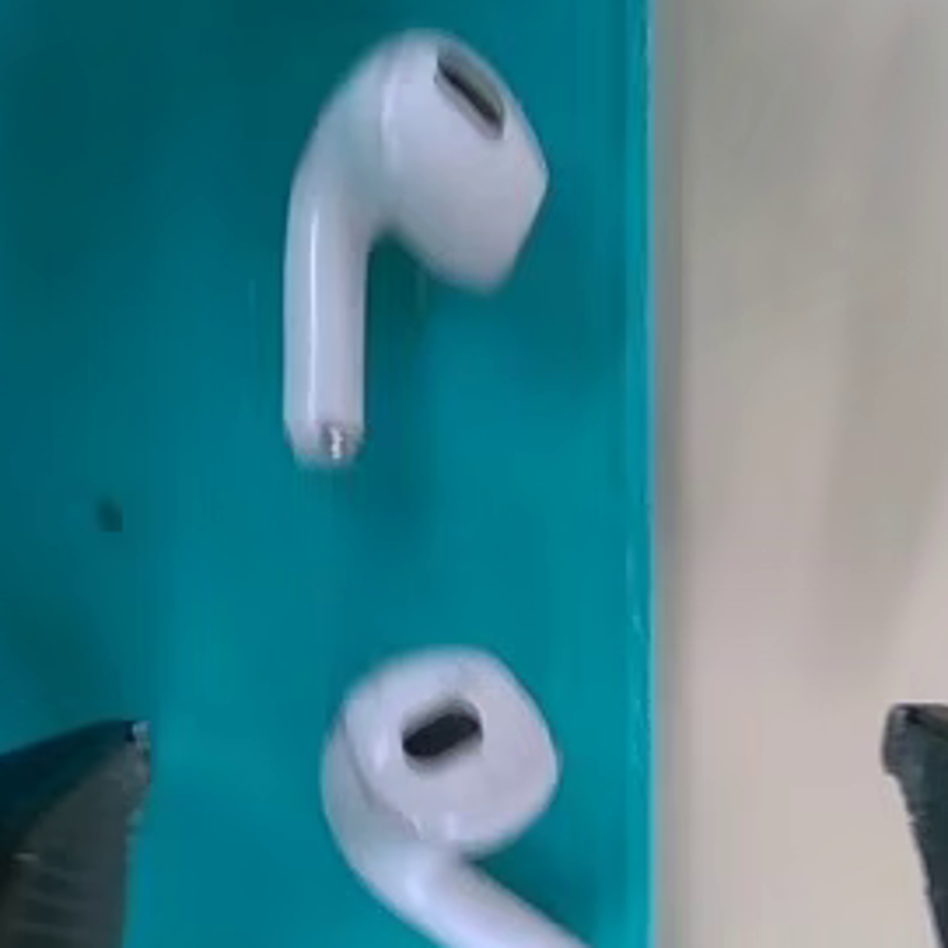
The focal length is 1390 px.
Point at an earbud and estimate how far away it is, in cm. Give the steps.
Position in the image: (425, 155)
Edge pixels: (285, 342), (502, 86)
Span in the image = √((502 − 285)² + (342 − 86)²) = 336 px
True span ≈ 2.8 cm
Distance from the camera = focal length × true span ÷ span in the image = 1390 × 2.8 ÷ 336 = 11.6 cm
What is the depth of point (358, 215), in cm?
11.2
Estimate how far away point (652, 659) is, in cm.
13.2
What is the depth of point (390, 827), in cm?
10.8
